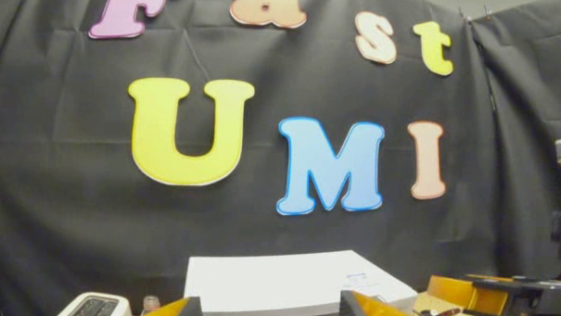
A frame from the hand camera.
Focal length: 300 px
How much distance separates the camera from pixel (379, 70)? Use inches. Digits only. 39.4
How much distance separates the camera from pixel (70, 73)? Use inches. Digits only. 26.4
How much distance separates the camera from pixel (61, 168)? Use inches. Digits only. 24.9
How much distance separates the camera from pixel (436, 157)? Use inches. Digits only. 39.5
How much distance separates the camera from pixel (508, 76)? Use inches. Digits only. 38.4
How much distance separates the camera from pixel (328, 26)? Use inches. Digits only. 38.3
